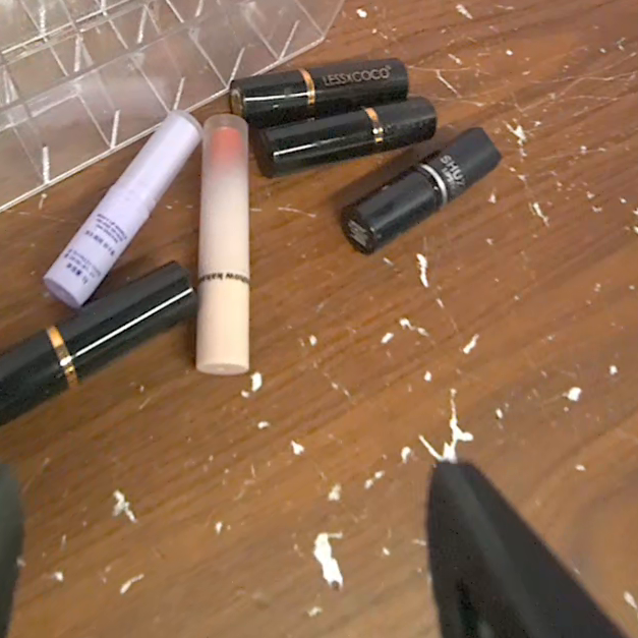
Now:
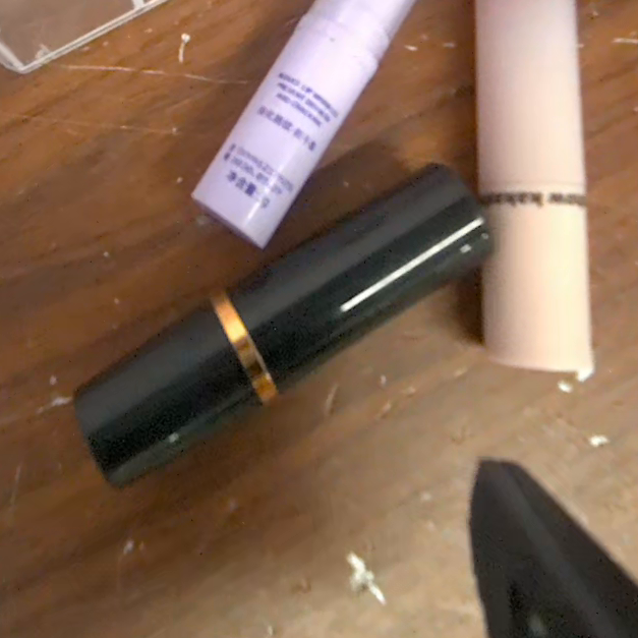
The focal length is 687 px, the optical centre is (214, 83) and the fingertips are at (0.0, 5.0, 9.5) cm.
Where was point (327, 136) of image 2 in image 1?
[120, 249]
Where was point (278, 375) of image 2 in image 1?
[79, 372]
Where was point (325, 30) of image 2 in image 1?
[122, 193]
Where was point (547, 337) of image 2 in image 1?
[225, 351]
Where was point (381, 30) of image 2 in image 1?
[151, 195]
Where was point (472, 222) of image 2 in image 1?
[188, 289]
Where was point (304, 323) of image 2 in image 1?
[96, 339]
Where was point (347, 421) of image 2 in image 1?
[119, 412]
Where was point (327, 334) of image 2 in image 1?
[107, 345]
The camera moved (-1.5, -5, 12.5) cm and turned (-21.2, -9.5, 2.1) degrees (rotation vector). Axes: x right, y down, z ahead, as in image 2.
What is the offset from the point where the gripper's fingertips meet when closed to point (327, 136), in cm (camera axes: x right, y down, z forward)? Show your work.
In image 1: (120, 249)
Lens distortion: small, but non-square pixels can throw off triangulation
Depth ≈ 13.3 cm
Right of the camera = (x - centre x) * depth / focal length = (327 - 214) * 13.3 / 687 = 2.2 cm
Down from the camera = (y - centre y) * depth / focal length = (136 - 83) * 13.3 / 687 = 1.0 cm
Offset = (right, down, depth) - fingertips = (2.2, 1.0, 13.3) - (0.0, 5.0, 9.5) = (2.2, -4.0, 3.8) cm
Between the fingers? no
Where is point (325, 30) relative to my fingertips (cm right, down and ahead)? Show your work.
In image 1: (122, 193)
Lens distortion: small, but non-square pixels can throw off triangulation
Depth ≈ 13.5 cm
Right of the camera = (x - centre x) * depth / focal length = (325 - 214) * 13.5 / 687 = 2.2 cm
Down from the camera = (y - centre y) * depth / focal length = (30 - 83) * 13.5 / 687 = -1.0 cm
Offset = (right, down, depth) - fingertips = (2.2, -1.0, 13.5) - (0.0, 5.0, 9.5) = (2.2, -6.0, 4.0) cm
Between the fingers? no
